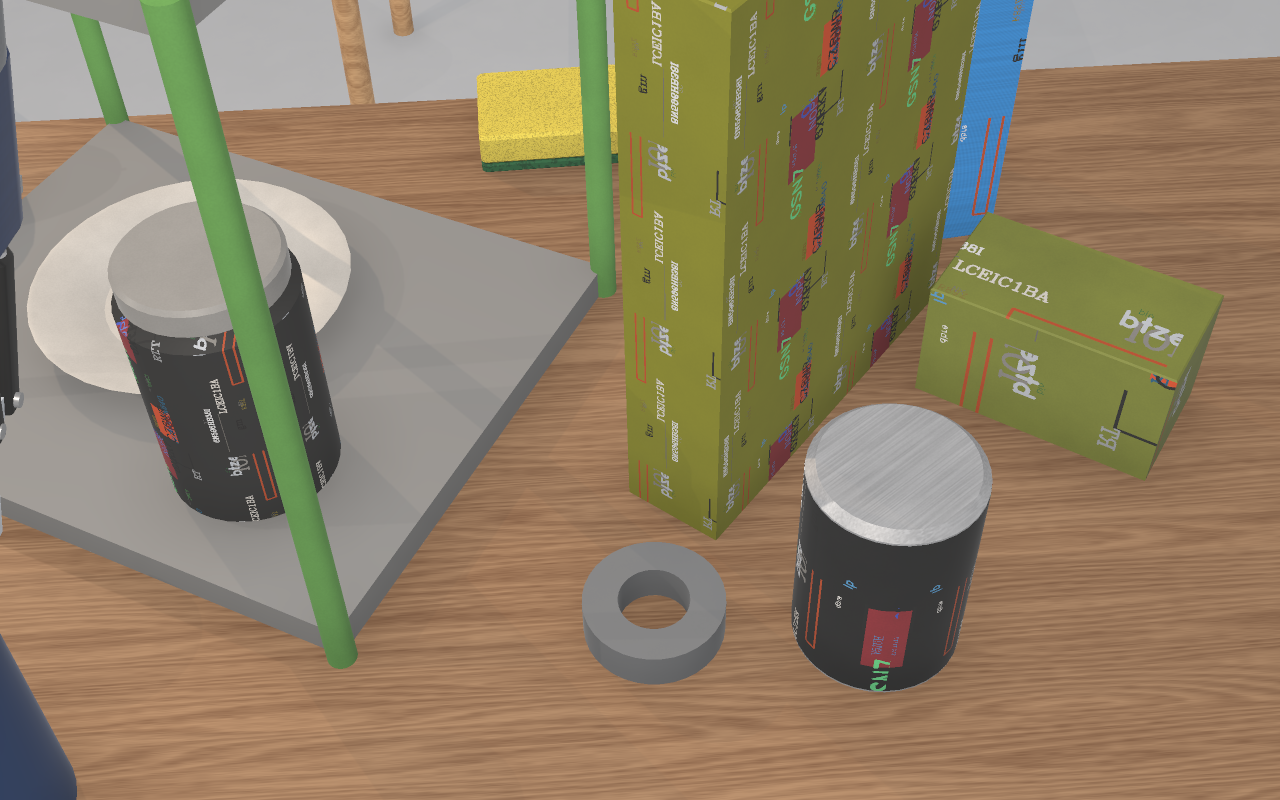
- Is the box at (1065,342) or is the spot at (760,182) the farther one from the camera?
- the box at (1065,342)
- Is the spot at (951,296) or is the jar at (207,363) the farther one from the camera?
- the spot at (951,296)
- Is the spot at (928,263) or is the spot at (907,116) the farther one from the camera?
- the spot at (928,263)
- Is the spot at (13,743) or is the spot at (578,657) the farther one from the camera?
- the spot at (578,657)
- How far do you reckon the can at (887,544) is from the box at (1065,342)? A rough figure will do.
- 182 mm
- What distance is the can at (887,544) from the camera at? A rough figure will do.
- 602 mm
